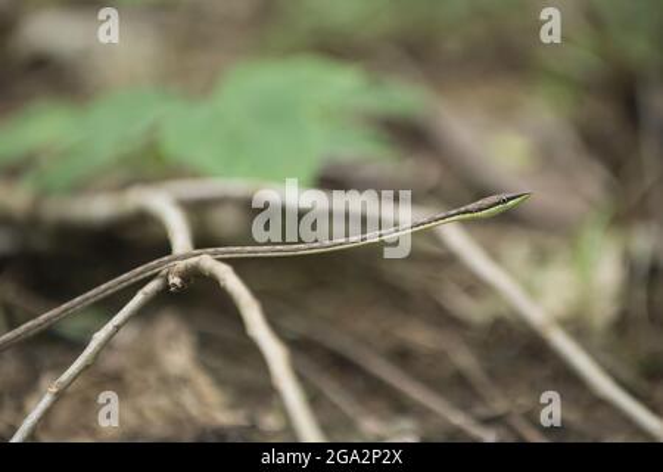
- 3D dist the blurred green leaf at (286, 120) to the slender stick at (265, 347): 28.9 cm.
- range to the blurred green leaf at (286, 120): 81.5 cm.
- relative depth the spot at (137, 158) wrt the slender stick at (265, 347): 30.8 cm.
